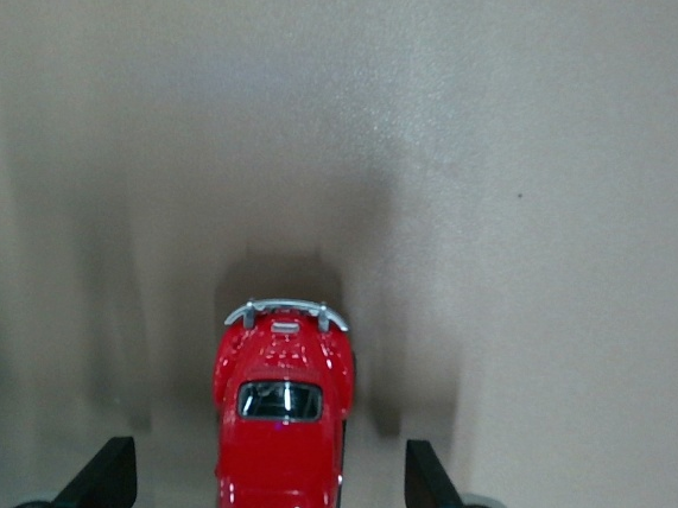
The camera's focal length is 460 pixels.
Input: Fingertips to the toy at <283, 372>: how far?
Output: around 0.049 meters
